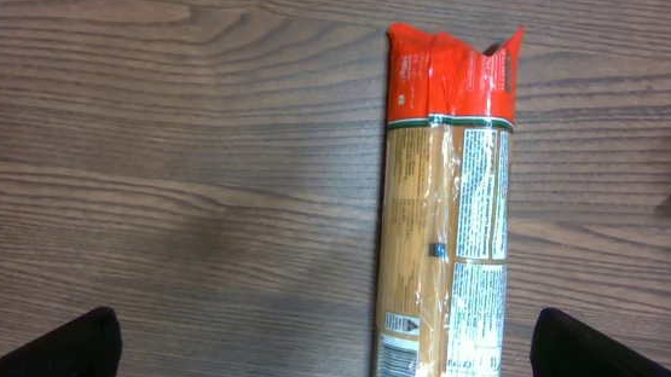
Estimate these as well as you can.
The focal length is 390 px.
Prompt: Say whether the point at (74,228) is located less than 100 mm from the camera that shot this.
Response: No

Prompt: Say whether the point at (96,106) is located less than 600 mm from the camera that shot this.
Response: Yes

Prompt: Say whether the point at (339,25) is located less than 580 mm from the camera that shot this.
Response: Yes

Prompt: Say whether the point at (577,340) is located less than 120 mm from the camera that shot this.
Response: Yes

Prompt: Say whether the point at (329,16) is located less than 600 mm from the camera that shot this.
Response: Yes

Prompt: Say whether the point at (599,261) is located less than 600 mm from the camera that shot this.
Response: Yes

